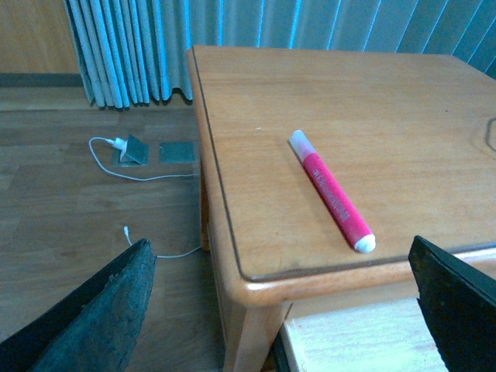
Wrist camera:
Input: For a two-finger grasp, how wide is the marker? [centimetres] Return JSON.
Output: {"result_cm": 1.6}
